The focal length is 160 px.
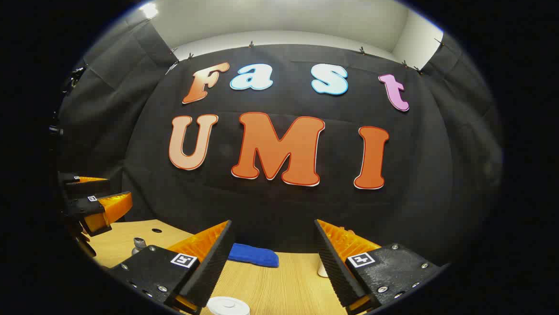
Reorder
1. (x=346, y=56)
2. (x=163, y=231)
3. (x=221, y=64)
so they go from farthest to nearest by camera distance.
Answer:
(x=221, y=64)
(x=346, y=56)
(x=163, y=231)

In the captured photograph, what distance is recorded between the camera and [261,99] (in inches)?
26.58

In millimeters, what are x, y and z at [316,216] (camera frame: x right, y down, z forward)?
(153, 274, 578)

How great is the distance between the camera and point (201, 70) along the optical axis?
30.53 inches

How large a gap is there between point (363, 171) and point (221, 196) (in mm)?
617

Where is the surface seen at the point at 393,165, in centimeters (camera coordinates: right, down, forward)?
(50.1, 4.1, 53.7)

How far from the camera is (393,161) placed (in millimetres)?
539

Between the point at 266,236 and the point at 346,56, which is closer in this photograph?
the point at 266,236

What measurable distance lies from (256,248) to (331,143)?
24.36 inches

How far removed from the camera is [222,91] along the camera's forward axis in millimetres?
706

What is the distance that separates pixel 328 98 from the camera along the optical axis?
633mm

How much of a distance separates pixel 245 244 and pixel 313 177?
469 mm

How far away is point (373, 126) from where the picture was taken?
0.577 m

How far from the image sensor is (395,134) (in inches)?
21.75

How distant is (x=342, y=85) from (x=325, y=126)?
0.286m

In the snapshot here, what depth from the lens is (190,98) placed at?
2.382 feet

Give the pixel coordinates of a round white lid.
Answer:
(228, 308)

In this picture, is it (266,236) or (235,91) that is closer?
(266,236)
